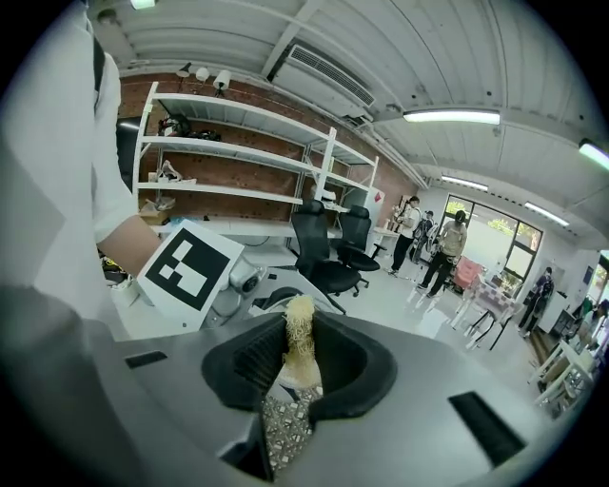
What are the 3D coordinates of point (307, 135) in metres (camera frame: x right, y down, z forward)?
(0.067, -1.317, 1.569)

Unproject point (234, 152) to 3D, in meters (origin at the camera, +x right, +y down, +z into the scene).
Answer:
(-0.776, -1.009, 1.411)

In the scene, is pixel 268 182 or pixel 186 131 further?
pixel 268 182

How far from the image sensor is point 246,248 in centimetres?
203.7

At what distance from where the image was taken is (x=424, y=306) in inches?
69.22

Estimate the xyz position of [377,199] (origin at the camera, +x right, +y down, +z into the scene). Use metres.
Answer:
(1.340, -0.743, 2.362)

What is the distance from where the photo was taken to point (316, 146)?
1937 millimetres

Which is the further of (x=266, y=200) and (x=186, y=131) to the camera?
(x=266, y=200)

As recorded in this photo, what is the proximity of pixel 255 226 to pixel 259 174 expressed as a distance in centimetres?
78.6

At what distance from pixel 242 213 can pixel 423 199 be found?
531.7 centimetres

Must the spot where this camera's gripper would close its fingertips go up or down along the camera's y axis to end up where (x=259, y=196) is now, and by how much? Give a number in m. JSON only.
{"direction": "up", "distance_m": 0.520}

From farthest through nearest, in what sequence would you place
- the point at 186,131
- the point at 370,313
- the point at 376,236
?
the point at 376,236
the point at 370,313
the point at 186,131

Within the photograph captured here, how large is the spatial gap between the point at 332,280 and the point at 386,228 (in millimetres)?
3386

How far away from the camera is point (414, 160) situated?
9.395 feet

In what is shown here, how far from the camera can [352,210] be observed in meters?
2.051

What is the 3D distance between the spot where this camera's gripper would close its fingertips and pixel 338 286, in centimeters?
113.7

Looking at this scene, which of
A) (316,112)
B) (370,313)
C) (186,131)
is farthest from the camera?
(316,112)

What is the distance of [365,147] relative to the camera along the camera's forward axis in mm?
2576

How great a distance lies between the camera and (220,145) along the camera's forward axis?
1.051m

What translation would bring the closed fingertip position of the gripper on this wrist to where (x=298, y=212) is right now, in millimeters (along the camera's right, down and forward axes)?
(-37, -351, 1398)

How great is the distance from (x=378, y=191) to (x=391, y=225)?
6.735ft

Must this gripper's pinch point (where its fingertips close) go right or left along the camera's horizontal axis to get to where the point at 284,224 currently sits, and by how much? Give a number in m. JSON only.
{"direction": "left", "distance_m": 0.273}

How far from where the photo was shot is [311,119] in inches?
74.82

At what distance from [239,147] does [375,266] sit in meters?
2.040

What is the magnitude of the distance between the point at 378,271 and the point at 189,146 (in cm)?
346.8

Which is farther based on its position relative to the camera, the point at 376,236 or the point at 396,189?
the point at 396,189

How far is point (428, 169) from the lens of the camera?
305.5 cm
